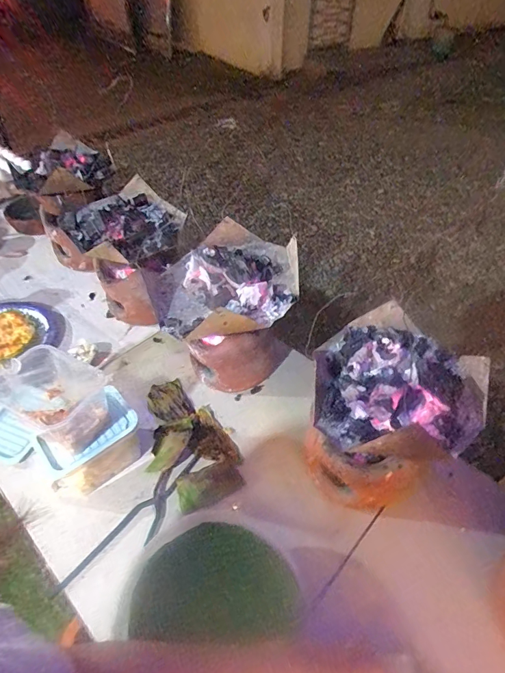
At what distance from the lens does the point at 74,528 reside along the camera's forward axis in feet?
2.08

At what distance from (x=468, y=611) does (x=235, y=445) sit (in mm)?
422

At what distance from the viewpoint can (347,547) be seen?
616mm

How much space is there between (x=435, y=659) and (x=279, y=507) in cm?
28.0

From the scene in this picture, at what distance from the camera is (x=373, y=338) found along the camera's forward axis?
586 millimetres

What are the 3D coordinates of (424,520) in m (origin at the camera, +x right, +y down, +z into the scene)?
(0.276, 0.295, 0.628)

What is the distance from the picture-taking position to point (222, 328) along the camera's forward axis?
607 millimetres

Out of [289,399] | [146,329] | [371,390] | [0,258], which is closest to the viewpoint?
[371,390]

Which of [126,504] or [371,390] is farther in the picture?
[126,504]

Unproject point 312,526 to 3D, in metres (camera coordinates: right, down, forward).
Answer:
(0.098, 0.311, 0.639)

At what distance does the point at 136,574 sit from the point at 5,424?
0.40 m

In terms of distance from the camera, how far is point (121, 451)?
654mm

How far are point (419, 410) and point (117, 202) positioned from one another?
72.3 cm

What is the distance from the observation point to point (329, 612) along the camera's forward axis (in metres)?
0.55

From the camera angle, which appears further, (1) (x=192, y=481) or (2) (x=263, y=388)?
(2) (x=263, y=388)

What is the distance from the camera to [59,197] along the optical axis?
3.064ft

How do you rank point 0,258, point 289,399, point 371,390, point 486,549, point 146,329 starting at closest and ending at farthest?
1. point 371,390
2. point 486,549
3. point 289,399
4. point 146,329
5. point 0,258

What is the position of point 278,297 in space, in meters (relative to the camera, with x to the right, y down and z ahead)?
(0.046, -0.068, 0.691)

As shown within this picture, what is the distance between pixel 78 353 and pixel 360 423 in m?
0.63

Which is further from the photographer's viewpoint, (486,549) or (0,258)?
(0,258)

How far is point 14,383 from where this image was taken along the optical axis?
78.7cm

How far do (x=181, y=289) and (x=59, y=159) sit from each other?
1.659 ft

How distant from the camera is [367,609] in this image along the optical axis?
561 millimetres
